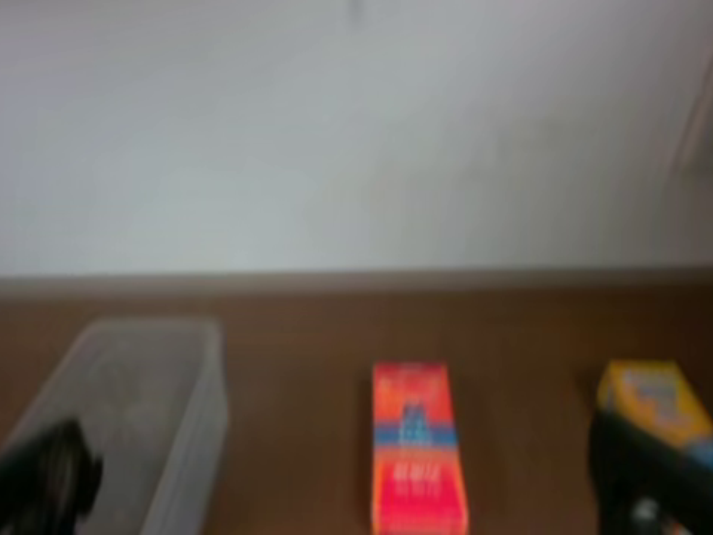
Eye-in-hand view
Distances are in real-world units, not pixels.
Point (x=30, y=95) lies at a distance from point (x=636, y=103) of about 68.9 centimeters.
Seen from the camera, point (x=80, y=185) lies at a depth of 60.2 centimeters.
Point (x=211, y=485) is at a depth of 41.0 centimeters.
